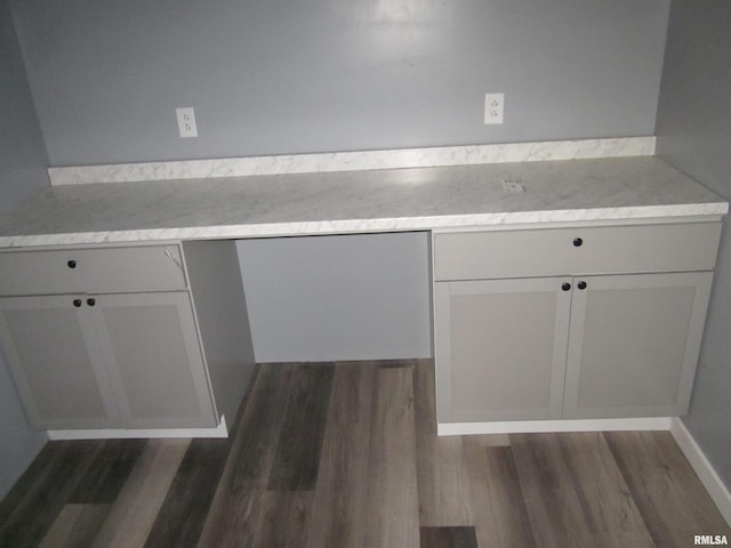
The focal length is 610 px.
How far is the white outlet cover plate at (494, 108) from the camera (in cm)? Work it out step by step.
Endpoints: (493, 93), (493, 124)
True span ≈ 12.1 cm
Apparent span = 124 - 93 = 31 px
Depth = focal length × true span / apparent span = 610 × 12.1 / 31 = 238.1 cm
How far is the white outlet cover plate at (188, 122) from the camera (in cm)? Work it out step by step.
Endpoints: (184, 107), (188, 138)
True span ≈ 12.3 cm
Apparent span = √((188 - 184)² + (138 - 107)²) = 31 px
Depth = focal length × true span / apparent span = 610 × 12.3 / 31 = 242.0 cm
